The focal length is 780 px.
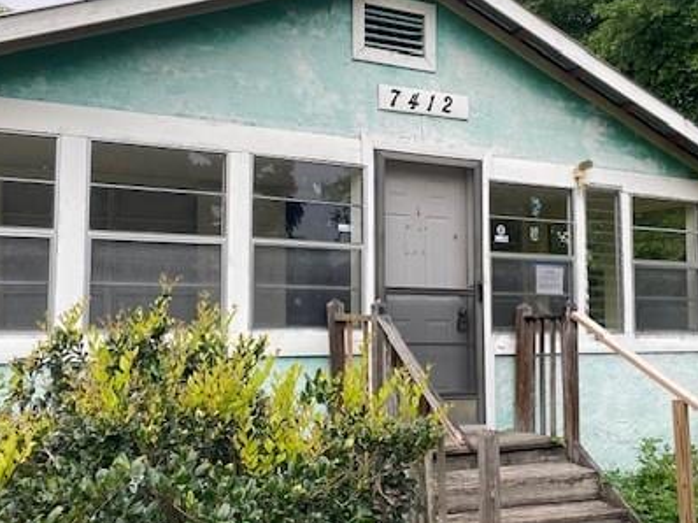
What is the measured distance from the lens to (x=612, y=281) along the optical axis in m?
7.23

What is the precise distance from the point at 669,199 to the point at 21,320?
5.92 meters

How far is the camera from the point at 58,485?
230cm

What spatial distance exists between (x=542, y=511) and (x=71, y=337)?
3.37m

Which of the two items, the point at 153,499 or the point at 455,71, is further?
the point at 455,71

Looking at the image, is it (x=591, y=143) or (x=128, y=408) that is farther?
(x=591, y=143)

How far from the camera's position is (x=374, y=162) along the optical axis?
6151mm

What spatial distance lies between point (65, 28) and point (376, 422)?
3356 millimetres

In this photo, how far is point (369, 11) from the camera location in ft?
20.6

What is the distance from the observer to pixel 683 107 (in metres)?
14.6

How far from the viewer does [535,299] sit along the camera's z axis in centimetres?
684

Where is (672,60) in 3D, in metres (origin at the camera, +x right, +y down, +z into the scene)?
(5.82, -3.61, 14.24)

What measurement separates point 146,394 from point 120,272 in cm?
250

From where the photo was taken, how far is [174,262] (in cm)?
537

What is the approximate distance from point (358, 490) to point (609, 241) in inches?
200

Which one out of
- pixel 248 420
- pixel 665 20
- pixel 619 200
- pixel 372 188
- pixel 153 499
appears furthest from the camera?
pixel 665 20

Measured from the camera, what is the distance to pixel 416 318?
6305 mm

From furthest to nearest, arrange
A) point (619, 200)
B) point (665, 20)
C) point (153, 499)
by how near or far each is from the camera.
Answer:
point (665, 20), point (619, 200), point (153, 499)

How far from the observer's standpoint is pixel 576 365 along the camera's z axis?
578 cm

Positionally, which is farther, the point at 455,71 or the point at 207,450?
the point at 455,71

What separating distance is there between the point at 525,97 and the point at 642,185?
152 centimetres

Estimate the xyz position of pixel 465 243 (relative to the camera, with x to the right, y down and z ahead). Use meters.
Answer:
(0.98, -0.15, 6.59)

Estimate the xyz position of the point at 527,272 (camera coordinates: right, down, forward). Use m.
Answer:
(1.54, 0.10, 6.82)
